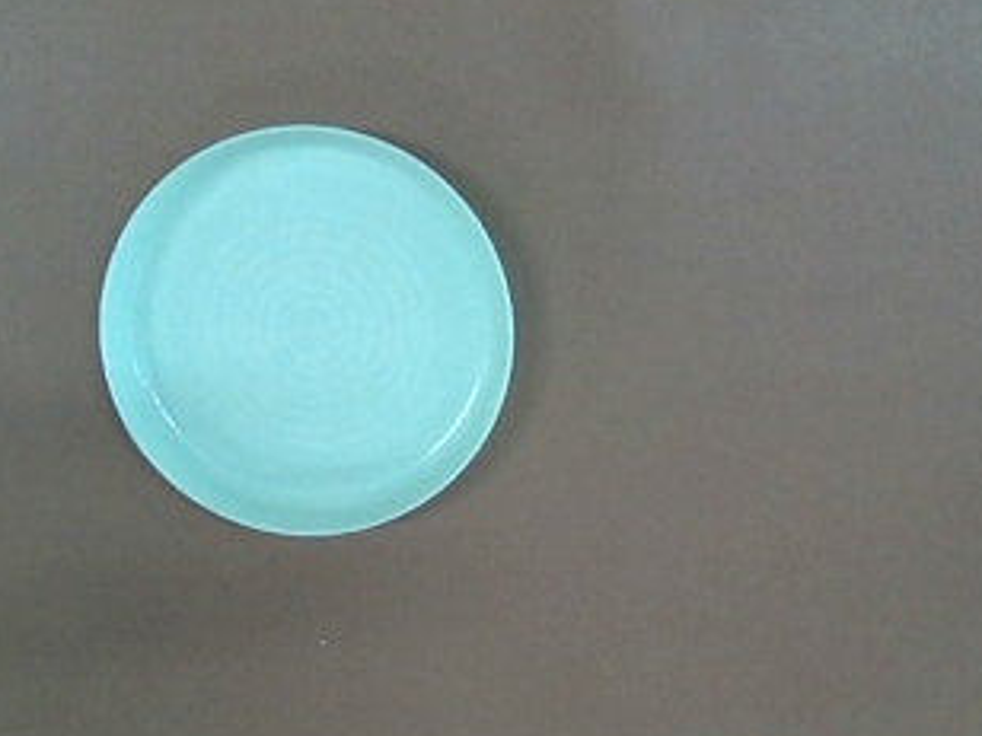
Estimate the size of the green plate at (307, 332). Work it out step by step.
Real size ~ 18.7 cm
Edge pixels: (160, 184), (455, 479)
Apparent size = sqrt((455 - 160)**2 + (479 - 184)**2) = 417 px
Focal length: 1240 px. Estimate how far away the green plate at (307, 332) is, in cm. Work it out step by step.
Depth = focal length * real size / apparent size = 1240 * 18.7 / 417 = 55.6 cm
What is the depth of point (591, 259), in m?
0.560
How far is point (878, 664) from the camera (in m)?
0.584
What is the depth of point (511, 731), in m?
0.590
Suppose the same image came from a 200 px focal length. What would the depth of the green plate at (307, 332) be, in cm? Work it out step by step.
Depth = focal length * real size / apparent size = 200 * 18.7 / 417 = 9.0 cm
